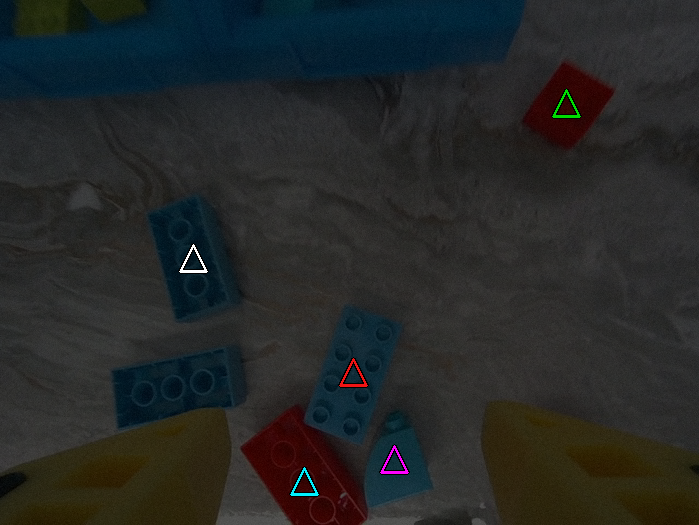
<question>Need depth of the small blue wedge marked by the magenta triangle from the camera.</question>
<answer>Around 19.6 cm.</answer>
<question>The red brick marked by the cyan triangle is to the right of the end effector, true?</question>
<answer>No.</answer>
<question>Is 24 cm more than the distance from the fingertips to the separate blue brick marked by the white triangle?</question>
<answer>Yes.</answer>
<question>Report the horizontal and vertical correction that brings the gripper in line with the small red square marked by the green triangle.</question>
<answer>Move the gripper 11.4 cm right and 5.3 cm up.</answer>
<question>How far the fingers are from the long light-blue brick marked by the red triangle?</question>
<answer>12.3 cm.</answer>
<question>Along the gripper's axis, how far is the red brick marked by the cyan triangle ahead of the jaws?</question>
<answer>7.4 cm in the pointing direction.</answer>
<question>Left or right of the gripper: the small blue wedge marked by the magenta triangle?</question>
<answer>Right!</answer>
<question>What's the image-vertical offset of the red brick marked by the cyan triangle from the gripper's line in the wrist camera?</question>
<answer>Roughly 11.4 cm down.</answer>
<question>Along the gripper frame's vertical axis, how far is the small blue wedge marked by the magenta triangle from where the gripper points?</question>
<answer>9.4 cm down.</answer>
